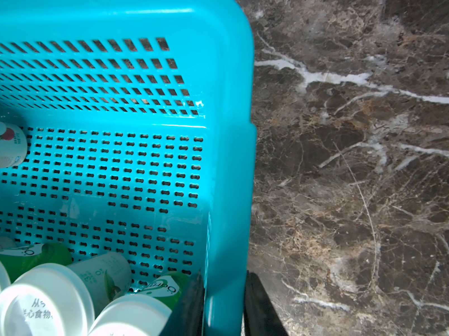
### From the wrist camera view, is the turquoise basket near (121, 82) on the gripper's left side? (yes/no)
yes

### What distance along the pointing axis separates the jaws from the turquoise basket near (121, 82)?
95mm

